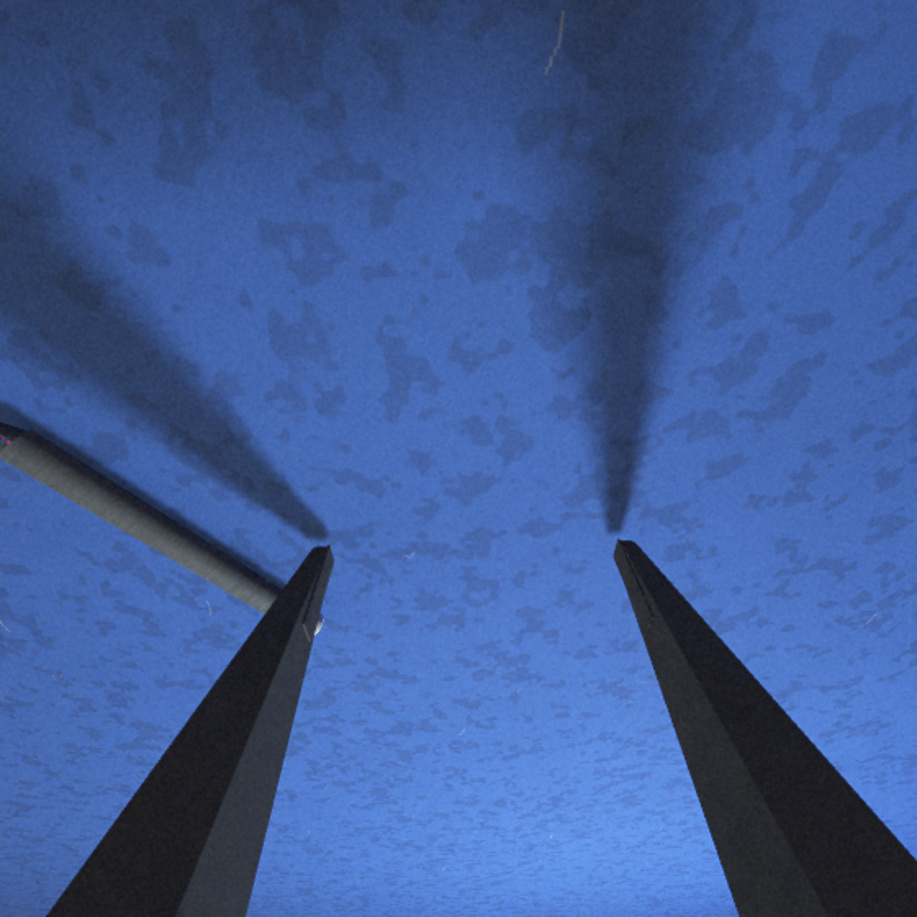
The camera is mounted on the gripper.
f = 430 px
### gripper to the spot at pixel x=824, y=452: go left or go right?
right

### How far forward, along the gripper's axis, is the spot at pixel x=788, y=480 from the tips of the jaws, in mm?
roughly 6 mm

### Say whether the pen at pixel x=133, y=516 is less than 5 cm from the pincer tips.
no

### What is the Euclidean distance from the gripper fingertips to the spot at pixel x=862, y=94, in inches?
roughly 6 in

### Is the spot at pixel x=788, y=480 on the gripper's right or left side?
right

